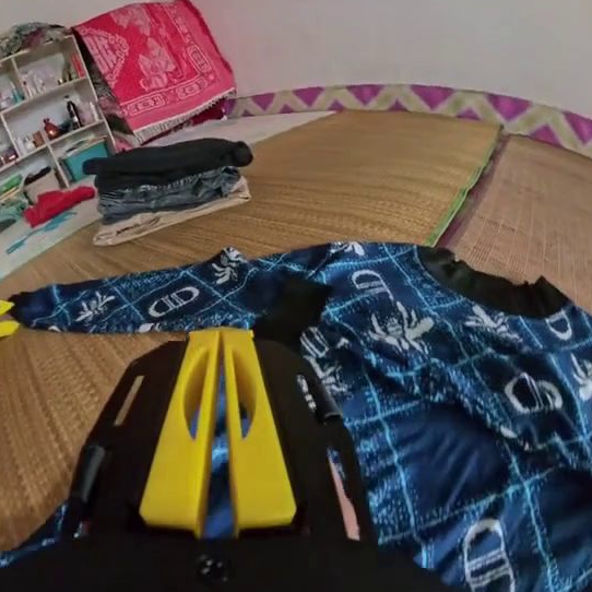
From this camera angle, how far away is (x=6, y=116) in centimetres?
160.0

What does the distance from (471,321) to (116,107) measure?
2.87 meters

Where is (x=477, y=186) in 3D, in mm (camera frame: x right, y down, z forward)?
(581, -347, 879)

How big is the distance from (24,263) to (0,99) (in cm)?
210.7

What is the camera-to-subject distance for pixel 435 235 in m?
0.66

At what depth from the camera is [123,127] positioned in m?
2.15

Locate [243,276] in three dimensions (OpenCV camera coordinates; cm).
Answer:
(-9.8, -3.7, 57.3)

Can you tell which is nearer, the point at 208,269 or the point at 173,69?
the point at 208,269

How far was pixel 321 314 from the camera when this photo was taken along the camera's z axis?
47.8cm

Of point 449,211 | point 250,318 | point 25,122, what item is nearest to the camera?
point 250,318

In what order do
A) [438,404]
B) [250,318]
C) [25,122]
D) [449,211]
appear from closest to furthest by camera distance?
[438,404] < [250,318] < [449,211] < [25,122]

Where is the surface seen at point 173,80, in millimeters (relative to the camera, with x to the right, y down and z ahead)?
(-958, -1942, 2232)

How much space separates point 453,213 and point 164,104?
2557mm

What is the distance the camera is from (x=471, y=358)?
386 mm

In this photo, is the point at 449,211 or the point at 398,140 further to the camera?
the point at 398,140

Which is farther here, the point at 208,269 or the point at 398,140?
the point at 398,140

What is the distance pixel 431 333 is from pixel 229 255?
39.4 centimetres

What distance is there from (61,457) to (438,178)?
116.8 cm

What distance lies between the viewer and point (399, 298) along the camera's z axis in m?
0.48

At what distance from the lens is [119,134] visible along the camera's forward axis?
88.17 inches

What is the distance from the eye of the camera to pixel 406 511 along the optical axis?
269 mm

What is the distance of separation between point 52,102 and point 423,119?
2.92 m

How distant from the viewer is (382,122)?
1.67 m
